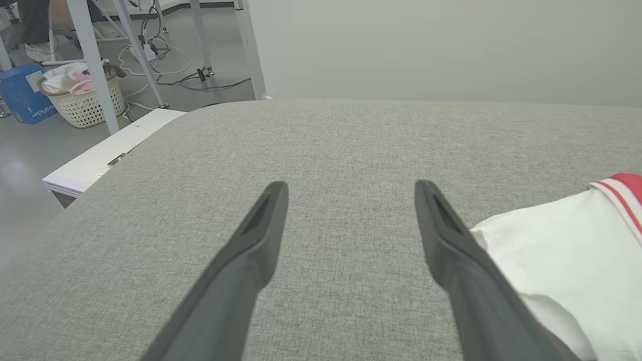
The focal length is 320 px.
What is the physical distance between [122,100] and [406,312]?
1455mm

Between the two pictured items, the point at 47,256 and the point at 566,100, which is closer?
the point at 47,256

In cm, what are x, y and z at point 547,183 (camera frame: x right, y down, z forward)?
(18.1, 0.2, 24.3)

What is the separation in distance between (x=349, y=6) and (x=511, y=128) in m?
0.38

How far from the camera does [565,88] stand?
1.791 ft

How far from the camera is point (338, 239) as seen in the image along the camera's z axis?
225 mm

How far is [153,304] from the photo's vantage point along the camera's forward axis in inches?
8.13

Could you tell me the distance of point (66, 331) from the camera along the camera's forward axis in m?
0.20

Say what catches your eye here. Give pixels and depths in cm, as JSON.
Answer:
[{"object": "blue box", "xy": [19, 93], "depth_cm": 122.6}, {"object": "garment", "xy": [573, 272], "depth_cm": 18.0}, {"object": "white basket", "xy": [85, 103], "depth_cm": 116.0}, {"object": "plain light wall", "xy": [475, 17], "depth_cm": 51.1}]

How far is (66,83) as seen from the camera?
3.701ft

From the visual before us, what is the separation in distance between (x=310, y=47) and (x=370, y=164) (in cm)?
42.5

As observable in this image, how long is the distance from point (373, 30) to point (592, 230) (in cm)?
48.8

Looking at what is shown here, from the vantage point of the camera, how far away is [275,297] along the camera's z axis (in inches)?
7.82

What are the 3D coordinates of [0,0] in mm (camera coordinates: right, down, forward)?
(-1778, -995, 1711)

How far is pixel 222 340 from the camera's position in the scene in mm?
64

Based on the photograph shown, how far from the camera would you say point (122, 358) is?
184 millimetres

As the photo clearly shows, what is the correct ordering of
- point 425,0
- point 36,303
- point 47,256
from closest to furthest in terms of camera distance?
1. point 36,303
2. point 47,256
3. point 425,0

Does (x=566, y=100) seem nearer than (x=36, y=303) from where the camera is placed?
No
